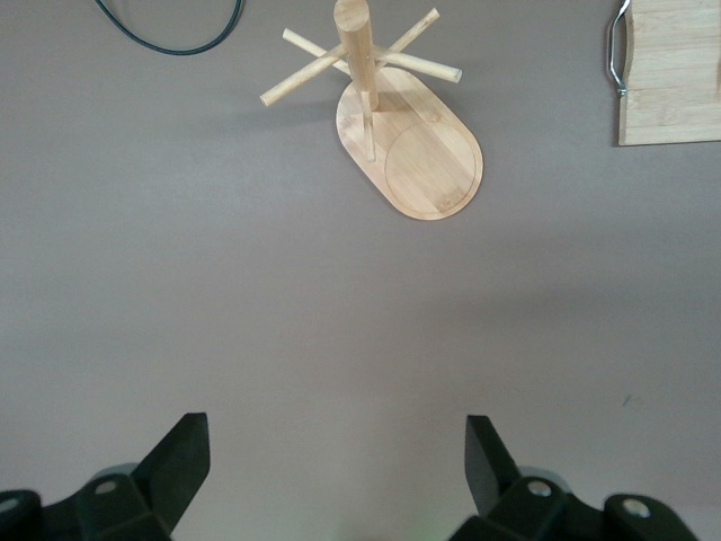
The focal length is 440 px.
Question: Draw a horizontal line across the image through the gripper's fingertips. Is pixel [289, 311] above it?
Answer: yes

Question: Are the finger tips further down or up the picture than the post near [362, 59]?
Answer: down

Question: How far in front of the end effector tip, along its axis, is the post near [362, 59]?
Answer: 210 millimeters

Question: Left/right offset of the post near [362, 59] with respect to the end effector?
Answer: 8 millimeters to the right

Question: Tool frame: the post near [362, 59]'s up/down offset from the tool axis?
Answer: 221 millimeters up

